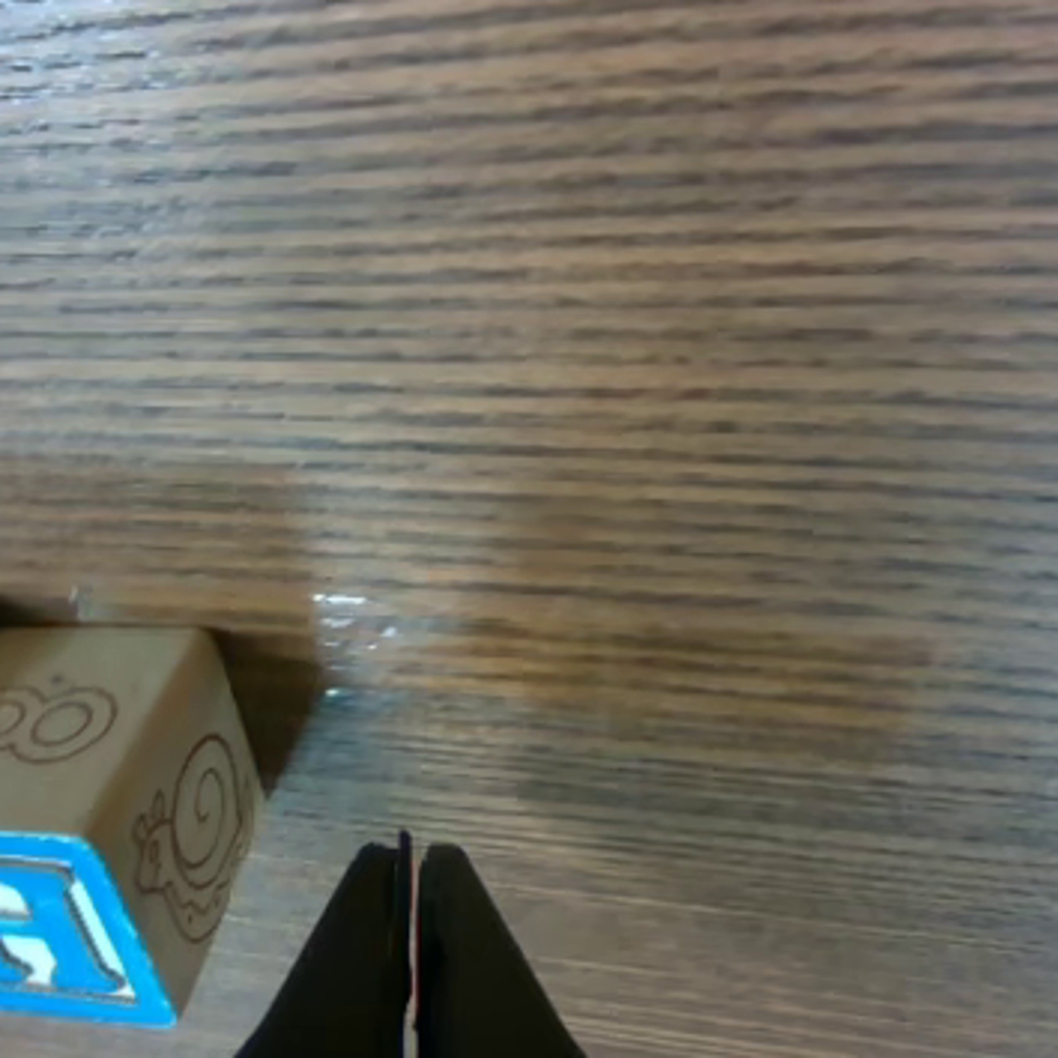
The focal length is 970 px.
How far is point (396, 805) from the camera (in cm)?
11.9
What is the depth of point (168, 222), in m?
0.084
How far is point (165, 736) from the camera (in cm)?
9.6
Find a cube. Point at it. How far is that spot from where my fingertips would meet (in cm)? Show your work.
Where the fingertips would meet: pixel (410, 890), depth ≈ 9.5 cm
Cube: pixel (46, 820), depth ≈ 8.6 cm
Ahead = object depth - fingertip depth = 8.6 - 9.5 = -0.9 cm
Right of the fingertips ≈ -3.2 cm
Down from the fingertips ≈ -0.9 cm
Straight-line distance = √(ahead² + right² + down²) = √((-0.9)² + (-3.2)² + (-0.9)²) = 3.4 cm
